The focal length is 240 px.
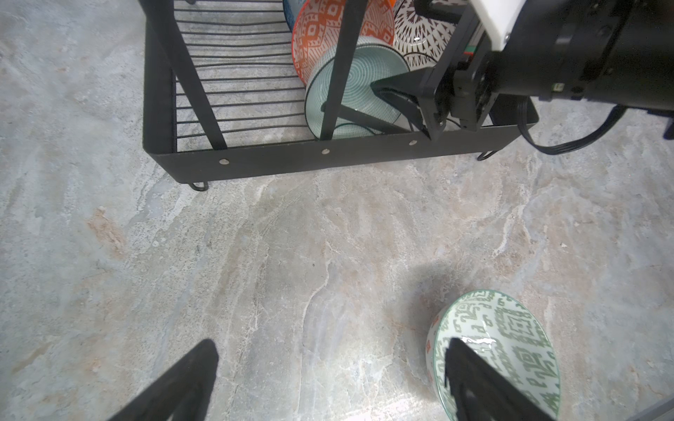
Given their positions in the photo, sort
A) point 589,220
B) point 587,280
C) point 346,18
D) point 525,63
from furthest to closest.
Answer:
point 589,220 → point 587,280 → point 525,63 → point 346,18

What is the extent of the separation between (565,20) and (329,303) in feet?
0.866

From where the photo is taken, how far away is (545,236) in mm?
314

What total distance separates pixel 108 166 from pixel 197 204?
0.102 meters

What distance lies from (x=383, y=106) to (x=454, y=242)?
0.174 meters

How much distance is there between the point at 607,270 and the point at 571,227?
0.216 feet

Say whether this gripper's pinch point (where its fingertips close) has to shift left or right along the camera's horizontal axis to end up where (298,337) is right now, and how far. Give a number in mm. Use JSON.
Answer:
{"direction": "left", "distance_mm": 33}

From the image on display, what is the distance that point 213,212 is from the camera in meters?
0.257

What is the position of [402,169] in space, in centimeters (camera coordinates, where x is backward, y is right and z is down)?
(-31.0, 9.3, -5.6)

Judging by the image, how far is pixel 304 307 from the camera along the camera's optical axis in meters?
0.244

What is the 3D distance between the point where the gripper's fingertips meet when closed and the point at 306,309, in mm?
157

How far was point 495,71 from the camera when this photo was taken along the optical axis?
0.171m

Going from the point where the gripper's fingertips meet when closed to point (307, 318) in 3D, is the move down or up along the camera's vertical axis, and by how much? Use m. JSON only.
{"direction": "down", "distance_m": 0.048}

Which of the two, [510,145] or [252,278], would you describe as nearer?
[252,278]

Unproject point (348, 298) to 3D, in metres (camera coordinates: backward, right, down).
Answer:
(-0.253, 0.017, 0.084)

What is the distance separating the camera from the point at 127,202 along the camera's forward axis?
0.247 meters

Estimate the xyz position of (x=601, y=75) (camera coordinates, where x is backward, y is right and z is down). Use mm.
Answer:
(-138, 158, -77)

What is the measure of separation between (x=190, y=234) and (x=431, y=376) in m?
0.261

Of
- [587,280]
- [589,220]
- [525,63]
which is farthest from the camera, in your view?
[589,220]

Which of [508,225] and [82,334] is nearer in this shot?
[82,334]

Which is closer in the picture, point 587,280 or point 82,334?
point 82,334

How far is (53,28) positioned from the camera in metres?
0.292

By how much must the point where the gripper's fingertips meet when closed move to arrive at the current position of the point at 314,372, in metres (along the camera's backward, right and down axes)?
(-0.134, -0.016, 0.091)

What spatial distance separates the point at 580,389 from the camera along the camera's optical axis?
26.3cm

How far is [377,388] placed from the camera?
0.233m

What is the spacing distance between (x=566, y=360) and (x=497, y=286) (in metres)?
0.105

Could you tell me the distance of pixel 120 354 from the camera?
0.688ft
